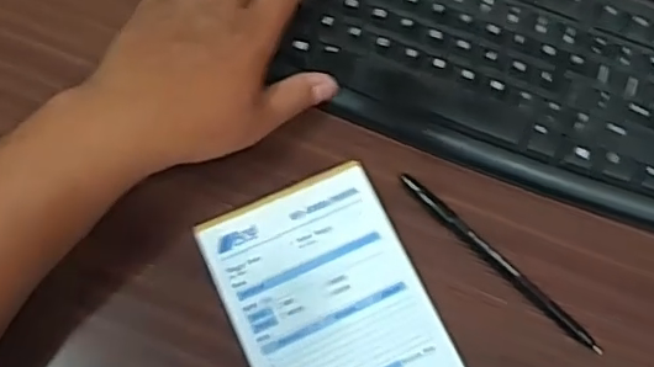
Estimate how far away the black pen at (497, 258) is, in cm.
40.7
